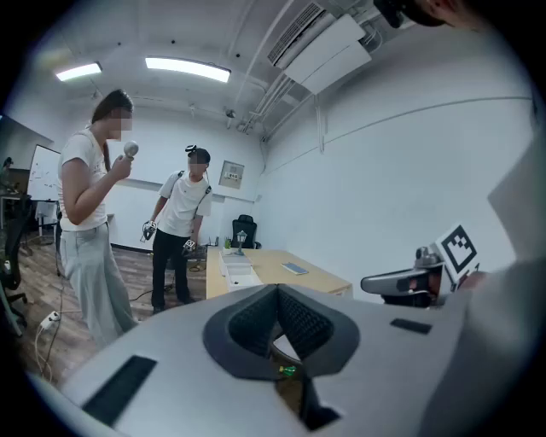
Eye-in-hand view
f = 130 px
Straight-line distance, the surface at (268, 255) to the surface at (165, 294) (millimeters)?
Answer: 1441 mm
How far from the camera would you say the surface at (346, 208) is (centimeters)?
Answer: 106.1 cm
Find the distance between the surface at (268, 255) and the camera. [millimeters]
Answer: 1370 mm
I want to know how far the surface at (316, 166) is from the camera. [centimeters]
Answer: 145.9 cm
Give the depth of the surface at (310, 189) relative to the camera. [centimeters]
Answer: 150.3 cm
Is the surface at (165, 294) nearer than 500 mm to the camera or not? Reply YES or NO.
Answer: NO
